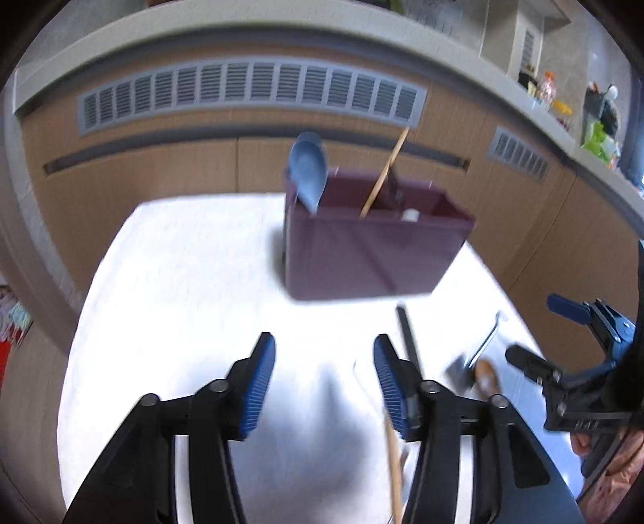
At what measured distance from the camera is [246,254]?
27.8cm

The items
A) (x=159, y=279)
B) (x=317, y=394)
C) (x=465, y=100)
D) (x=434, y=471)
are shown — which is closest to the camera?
(x=434, y=471)

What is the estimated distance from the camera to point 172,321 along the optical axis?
0.198 m

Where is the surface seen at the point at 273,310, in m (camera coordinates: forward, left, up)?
(0.230, 0.047, -0.036)

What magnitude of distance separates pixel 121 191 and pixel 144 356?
33.1 centimetres

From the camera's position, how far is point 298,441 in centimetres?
14.8

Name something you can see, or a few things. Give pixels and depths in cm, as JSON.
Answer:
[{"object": "wooden stick", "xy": [387, 169], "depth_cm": 23.2}, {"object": "blue scoop", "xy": [308, 169], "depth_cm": 21.3}, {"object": "maroon utensil box", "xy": [374, 250], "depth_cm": 20.6}, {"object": "white table", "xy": [181, 274], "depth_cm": 23.9}]

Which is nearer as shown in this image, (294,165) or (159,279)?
(294,165)

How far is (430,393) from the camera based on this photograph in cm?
7.0

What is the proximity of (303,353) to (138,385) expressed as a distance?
0.149 m

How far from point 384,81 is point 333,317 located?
13.71 inches

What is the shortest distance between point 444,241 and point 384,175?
90mm

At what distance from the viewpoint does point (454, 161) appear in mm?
411

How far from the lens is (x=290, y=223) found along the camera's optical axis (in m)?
0.188

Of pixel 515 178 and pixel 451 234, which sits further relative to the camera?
pixel 515 178

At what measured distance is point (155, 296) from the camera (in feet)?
0.694

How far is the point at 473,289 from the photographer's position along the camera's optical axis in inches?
11.78

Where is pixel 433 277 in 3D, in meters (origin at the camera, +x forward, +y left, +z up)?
(0.254, -0.122, -0.005)
